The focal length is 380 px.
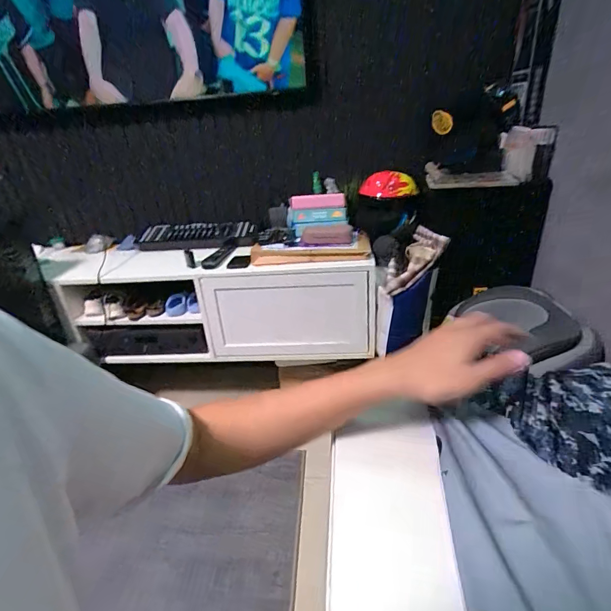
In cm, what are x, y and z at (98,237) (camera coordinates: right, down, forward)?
(-87.7, -28.7, 159.8)

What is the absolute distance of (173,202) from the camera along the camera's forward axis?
5.498 feet

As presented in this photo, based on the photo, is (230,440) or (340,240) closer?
(230,440)

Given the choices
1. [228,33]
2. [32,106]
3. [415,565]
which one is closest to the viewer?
[415,565]

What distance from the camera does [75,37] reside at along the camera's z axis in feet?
3.984

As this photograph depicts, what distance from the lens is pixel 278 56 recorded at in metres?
1.148

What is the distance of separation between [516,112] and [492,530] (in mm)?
1289

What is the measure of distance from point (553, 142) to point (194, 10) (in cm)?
112.2

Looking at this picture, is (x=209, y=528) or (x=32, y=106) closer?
(x=209, y=528)

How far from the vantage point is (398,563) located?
309mm

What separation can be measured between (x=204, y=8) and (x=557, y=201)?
1183 mm

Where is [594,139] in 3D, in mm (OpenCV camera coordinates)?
(755, -432, 985)

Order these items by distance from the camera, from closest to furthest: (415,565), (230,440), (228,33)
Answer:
1. (415,565)
2. (230,440)
3. (228,33)

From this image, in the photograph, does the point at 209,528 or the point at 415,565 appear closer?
the point at 415,565

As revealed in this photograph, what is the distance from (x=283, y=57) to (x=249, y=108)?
0.952 feet

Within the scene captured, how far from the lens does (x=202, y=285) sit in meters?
1.245

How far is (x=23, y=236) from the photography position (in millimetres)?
1554

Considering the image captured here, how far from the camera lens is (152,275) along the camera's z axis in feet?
4.244

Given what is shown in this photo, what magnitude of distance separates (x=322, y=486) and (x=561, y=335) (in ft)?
2.597

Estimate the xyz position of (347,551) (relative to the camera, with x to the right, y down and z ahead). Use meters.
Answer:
(0.036, 0.211, 0.324)

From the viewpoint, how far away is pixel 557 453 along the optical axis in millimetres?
376

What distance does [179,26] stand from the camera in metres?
1.161

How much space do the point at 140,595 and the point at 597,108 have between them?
1.647 m
